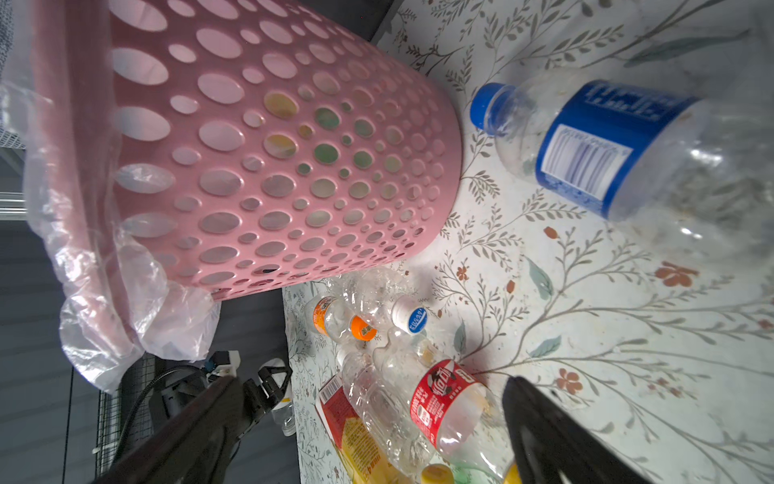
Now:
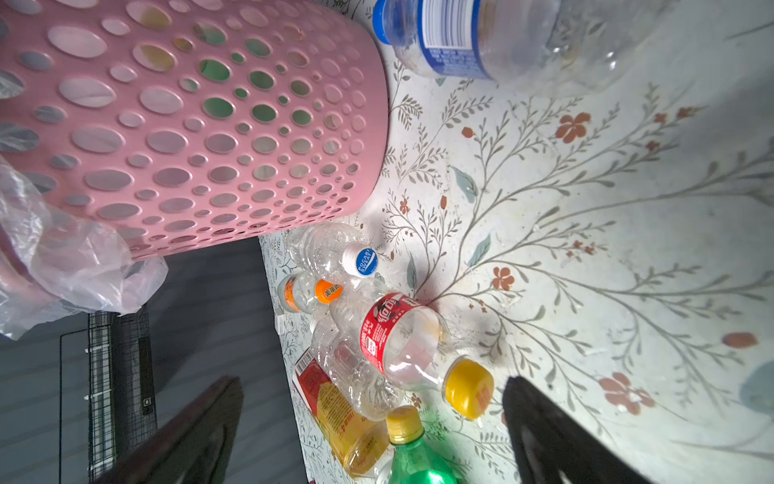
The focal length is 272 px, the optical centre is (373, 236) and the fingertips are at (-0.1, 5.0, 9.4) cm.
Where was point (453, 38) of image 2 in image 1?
[581, 181]
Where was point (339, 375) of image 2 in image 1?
[375, 422]
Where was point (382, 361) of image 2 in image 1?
[436, 435]
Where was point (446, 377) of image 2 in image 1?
[506, 473]
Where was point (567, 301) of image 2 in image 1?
[642, 428]
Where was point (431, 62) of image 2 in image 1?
[542, 180]
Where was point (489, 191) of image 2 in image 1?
[567, 296]
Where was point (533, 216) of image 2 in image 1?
[615, 338]
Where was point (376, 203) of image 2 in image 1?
[429, 258]
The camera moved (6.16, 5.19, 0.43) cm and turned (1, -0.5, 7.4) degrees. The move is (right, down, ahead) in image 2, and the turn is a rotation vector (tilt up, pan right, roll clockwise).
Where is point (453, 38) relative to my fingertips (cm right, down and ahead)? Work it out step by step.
Match in image 1: (581, 181)
Lens distortion: small
With the camera's turn undone = (581, 181) rotated by (-1, 0.5, -7.4) degrees = (575, 159)
Disparity in x = 575 - 453 = 122 px
Pixels from centre = 575 - 373 = 202 px
Depth = (focal length * move right - pixels from centre * move ahead) / disparity = (272 * 6.16 - 202 * 0.43) / 122 = (1675.52 - 86.86) / 122 = 1588.66 / 122 = 13.0 cm
Right of the camera ≈ 3.9 cm
Down from the camera ≈ -8.9 cm
From the fingertips = (right, down, depth) - fingertips = (3.9, -8.9, 13.0) - (-0.1, 5.0, 9.4) = (4.0, -13.9, 3.6) cm
Between the fingers? no
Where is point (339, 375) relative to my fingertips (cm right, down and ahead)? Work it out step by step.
Match in image 1: (375, 422)
Lens distortion: small
With the camera's turn undone = (375, 422) rotated by (-1, 0.5, -7.4) degrees = (402, 427)
Disparity in x = 402 - 339 = 63 px
Pixels from centre = 402 - 373 = 29 px
Depth = (focal length * move right - pixels from centre * move ahead) / disparity = (272 * 6.16 - 29 * 0.43) / 63 = (1675.52 - 12.47) / 63 = 1663.05 / 63 = 26.4 cm
Right of the camera ≈ -3.2 cm
Down from the camera ≈ 12.7 cm
From the fingertips = (right, down, depth) - fingertips = (-3.2, 12.7, 26.4) - (-0.1, 5.0, 9.4) = (-3.1, 7.7, 17.0) cm
Between the fingers? no
